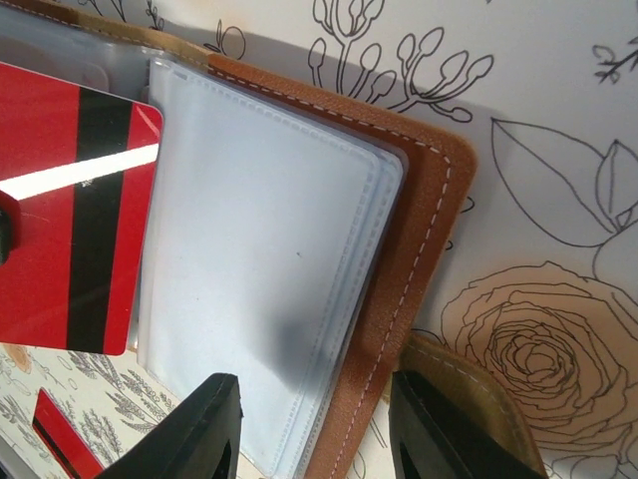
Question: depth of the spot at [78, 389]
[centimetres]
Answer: The depth of the spot at [78, 389] is 19.8 cm.

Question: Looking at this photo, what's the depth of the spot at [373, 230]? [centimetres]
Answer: From the lens, the spot at [373, 230] is about 7.8 cm away.

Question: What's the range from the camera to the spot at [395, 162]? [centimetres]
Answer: The distance between the lens and the spot at [395, 162] is 7.2 cm.

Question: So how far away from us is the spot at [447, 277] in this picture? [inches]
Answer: The range from the camera to the spot at [447, 277] is 3.3 in.

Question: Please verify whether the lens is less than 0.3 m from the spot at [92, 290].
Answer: yes

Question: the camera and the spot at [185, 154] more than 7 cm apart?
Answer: yes

